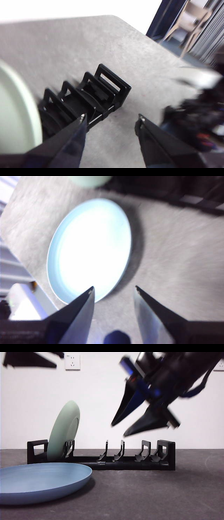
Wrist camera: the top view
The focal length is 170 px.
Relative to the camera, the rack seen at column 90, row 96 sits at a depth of 466 millimetres.
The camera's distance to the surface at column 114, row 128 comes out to 450 millimetres.
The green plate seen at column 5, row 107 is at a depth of 261 millimetres.
